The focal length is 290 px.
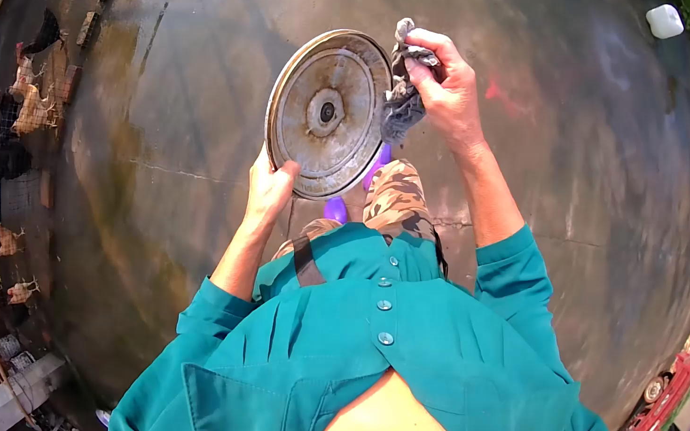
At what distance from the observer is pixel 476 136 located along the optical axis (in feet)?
0.857

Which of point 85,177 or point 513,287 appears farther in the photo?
point 85,177

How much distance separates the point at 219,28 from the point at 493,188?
4.456ft

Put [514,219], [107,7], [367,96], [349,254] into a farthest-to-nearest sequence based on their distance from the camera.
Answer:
[107,7]
[367,96]
[349,254]
[514,219]

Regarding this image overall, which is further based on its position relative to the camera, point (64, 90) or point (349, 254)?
point (64, 90)

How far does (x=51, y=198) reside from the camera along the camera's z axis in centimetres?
110.7

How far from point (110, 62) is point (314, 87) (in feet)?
5.098

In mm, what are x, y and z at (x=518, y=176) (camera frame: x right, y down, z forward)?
(869, -176, 1247)

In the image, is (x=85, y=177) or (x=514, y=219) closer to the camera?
(x=514, y=219)

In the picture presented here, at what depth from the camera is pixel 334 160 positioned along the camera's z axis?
0.480 metres

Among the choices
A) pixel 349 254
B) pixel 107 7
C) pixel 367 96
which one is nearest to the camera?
pixel 349 254

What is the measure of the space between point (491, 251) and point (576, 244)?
1545mm

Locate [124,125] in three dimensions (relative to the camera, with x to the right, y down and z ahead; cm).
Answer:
(-114.3, -45.5, 113.2)

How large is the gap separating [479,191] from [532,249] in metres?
0.094

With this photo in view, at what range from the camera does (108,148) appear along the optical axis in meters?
1.141

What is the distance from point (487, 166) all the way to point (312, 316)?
0.728 feet

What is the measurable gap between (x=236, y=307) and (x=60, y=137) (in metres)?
1.830

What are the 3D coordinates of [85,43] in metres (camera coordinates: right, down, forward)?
(-1.522, -0.996, 0.949)

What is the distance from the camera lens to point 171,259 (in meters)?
1.250

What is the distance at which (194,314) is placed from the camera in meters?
0.323

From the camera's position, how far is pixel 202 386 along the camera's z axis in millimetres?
113

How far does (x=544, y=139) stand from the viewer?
3.825ft

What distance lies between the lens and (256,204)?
1.101 ft
